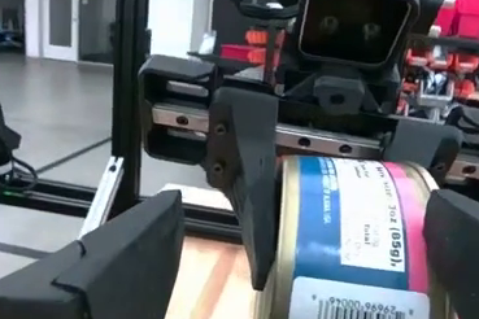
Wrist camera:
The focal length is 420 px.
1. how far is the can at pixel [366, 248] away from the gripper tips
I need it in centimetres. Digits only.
2.0
